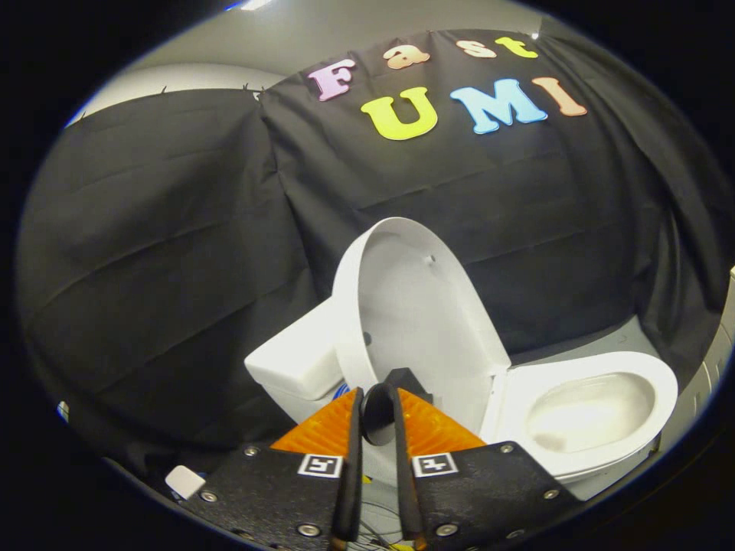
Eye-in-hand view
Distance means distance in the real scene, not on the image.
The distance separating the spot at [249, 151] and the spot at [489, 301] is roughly 1267 millimetres.
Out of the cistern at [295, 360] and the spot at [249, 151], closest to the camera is the cistern at [295, 360].
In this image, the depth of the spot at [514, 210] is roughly 802 millimetres.
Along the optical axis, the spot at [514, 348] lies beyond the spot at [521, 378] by 560 millimetres.
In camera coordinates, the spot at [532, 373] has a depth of 373 millimetres.
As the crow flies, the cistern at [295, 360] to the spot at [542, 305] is 1019 millimetres.
